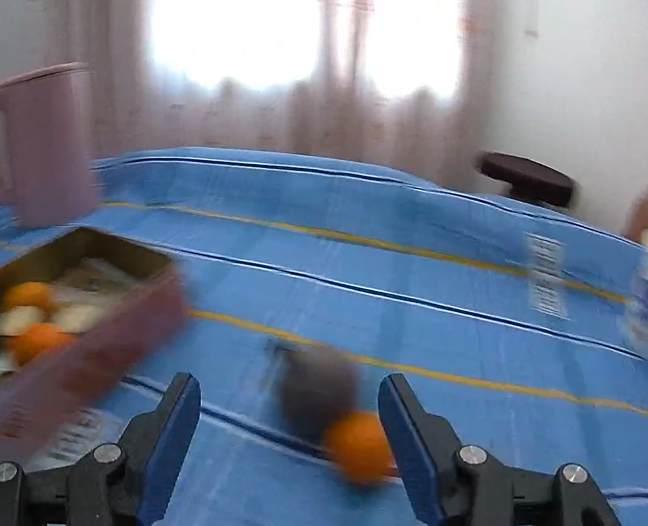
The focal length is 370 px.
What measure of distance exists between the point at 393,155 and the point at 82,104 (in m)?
1.596

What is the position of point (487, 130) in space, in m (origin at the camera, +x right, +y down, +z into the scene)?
(1.125, -0.908, 2.245)

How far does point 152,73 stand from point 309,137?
67.8 cm

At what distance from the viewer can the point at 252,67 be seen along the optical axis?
115.8 centimetres

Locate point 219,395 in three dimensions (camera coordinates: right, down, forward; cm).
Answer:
(-6.0, 7.7, 20.0)

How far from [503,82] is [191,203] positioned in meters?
2.395

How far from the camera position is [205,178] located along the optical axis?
1.453ft

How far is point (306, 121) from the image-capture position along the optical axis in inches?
55.09

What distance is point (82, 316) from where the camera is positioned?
20.2 centimetres

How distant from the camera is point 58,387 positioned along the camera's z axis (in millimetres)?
156

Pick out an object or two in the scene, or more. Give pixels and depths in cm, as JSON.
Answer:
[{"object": "small orange", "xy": [359, 445], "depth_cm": 15.3}, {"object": "dark purple fruit", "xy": [317, 391], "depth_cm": 16.7}]

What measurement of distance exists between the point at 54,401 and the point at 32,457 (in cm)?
3.8

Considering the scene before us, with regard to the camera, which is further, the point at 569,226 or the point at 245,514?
the point at 569,226

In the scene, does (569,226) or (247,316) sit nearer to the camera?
(247,316)

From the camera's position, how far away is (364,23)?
4.358 ft

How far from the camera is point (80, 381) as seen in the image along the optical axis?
171 mm

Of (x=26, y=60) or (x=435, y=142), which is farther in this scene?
(x=435, y=142)

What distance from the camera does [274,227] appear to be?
0.396 metres
